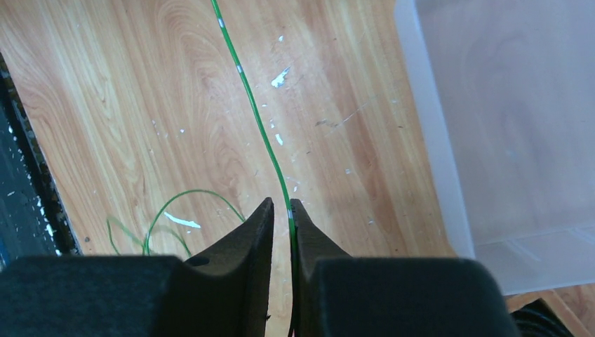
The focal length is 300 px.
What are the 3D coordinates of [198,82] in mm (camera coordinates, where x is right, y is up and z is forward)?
(-73, 64, 228)

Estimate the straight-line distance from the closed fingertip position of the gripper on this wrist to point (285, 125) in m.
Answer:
0.085

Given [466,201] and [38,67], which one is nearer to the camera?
[466,201]

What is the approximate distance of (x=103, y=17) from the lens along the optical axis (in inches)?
9.34

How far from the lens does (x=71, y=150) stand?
261 mm

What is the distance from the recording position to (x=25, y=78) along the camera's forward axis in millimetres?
261

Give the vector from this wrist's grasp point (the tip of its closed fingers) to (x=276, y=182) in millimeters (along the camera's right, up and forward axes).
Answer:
(-8, 8, 77)

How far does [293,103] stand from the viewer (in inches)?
8.48

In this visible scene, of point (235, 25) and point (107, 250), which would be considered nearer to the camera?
point (235, 25)

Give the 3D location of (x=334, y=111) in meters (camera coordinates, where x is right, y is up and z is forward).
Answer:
(0.028, 0.039, 0.210)

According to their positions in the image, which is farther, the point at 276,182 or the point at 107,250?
the point at 107,250

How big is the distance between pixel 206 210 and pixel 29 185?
0.180 metres

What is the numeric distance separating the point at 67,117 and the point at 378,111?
0.846 feet

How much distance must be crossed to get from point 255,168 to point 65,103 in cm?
17.8

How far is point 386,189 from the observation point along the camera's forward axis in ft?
0.690

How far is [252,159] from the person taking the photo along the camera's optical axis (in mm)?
228

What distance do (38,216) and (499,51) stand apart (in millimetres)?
395

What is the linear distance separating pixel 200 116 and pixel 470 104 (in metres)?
0.189

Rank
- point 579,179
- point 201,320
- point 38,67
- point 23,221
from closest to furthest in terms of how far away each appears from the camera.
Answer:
1. point 201,320
2. point 579,179
3. point 38,67
4. point 23,221

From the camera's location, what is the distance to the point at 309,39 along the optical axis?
0.680 ft

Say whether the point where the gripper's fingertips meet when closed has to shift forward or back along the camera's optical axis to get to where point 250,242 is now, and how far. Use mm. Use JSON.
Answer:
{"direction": "back", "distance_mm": 58}

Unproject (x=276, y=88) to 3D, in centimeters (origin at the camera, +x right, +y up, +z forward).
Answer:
(-1.3, 5.6, 21.6)

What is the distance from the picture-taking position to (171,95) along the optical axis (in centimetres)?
23.4

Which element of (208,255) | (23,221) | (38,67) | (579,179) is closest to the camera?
(208,255)

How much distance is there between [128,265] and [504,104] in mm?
221

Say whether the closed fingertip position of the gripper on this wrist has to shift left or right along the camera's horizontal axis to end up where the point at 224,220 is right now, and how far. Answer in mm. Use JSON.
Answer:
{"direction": "left", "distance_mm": 50}

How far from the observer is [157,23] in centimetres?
22.9
